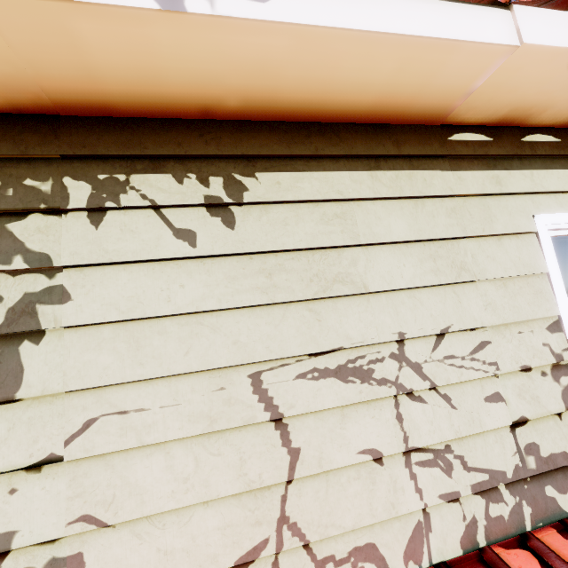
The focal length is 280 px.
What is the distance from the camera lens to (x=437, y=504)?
131 cm

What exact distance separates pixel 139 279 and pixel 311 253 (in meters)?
0.79

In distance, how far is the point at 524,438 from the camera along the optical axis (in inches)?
57.2

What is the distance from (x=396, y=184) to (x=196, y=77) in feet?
3.60

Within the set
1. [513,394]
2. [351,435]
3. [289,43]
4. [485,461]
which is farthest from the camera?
[513,394]

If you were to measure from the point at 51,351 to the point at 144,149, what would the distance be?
3.12 ft

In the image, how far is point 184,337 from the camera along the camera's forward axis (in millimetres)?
1221

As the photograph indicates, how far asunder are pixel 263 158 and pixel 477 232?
126 cm

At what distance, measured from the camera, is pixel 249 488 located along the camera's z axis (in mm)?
1160

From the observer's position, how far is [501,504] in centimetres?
137

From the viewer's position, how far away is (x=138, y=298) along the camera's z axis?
3.96ft

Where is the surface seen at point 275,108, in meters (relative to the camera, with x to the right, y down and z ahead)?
(-0.04, -0.87, 1.41)

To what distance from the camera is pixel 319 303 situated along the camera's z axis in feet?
4.49

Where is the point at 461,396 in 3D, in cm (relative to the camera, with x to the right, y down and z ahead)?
(89, 56, 143)

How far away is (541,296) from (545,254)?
263 mm

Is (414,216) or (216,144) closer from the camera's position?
(216,144)

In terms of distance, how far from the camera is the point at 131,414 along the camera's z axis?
3.71 ft

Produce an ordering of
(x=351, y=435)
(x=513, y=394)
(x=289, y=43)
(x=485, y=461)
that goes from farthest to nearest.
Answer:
(x=513, y=394) → (x=485, y=461) → (x=351, y=435) → (x=289, y=43)

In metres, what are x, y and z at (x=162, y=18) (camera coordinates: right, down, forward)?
(-0.41, -0.89, 0.95)

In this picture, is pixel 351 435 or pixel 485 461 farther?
pixel 485 461

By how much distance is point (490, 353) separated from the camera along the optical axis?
1496 mm

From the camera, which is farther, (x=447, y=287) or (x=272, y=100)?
(x=447, y=287)

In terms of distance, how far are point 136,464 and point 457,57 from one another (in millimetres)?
2177
